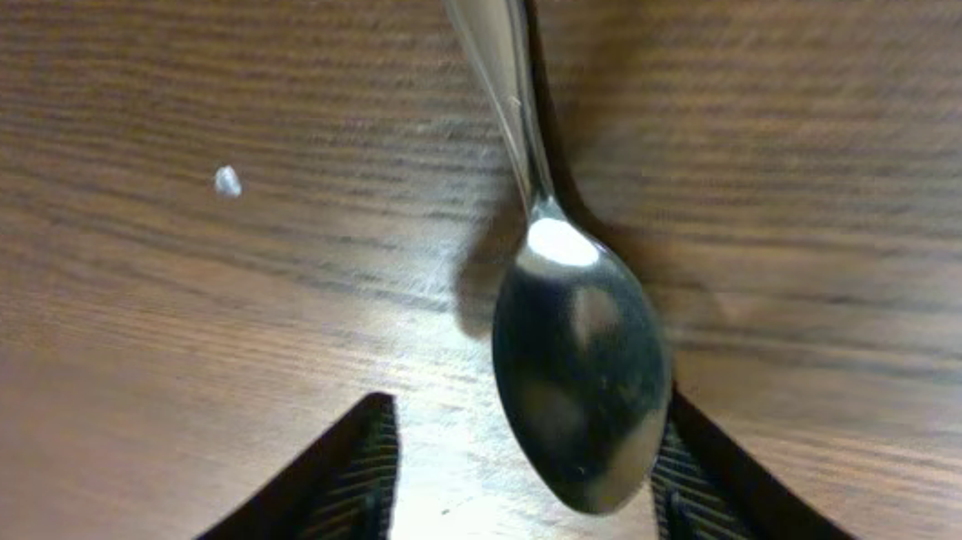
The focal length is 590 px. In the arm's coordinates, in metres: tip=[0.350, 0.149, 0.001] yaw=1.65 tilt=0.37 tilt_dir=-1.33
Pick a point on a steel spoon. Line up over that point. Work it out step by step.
Steel spoon: pixel (581, 348)
Where the gripper would land: (521, 423)
Offset right in the picture ≈ 0.008 m
Offset up in the picture ≈ 0.017 m
Picture right, in the arm's axes = (cos(yaw), sin(yaw)) = (cos(1.65), sin(1.65)) = (-0.079, 0.997)
Picture up, in the arm's axes = (-sin(yaw), cos(yaw)) = (-0.997, -0.079)
Move = offset right × picture right + offset up × picture up = 0.008 × (-0.079, 0.997) + 0.017 × (-0.997, -0.079) = (-0.018, 0.007) m
Target = tip + move = (0.350, 0.149) + (-0.018, 0.007) = (0.332, 0.156) m
Distance to move = √((-0.018)² + 0.007²) = 0.019 m
Already lined up (within 0.02 m)? 0.019 < 0.02, so yes
